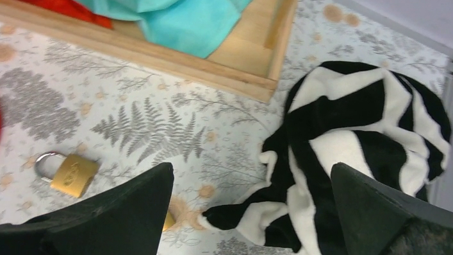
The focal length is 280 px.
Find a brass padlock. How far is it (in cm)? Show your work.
Location: (76, 171)
Edge pixels: (57, 189), (71, 154)
Apparent size = sqrt((71 - 57)^2 + (189 - 154)^2) = 38 px
Real size: about 4.7 cm
Depth = focal length * real size / apparent size = 280 * 4.7 / 38 = 34.6 cm
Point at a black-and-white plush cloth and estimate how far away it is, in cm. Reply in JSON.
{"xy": [367, 121], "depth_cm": 39.5}
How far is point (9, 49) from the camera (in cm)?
39.5
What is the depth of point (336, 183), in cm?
14.1
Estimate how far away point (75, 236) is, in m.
0.07
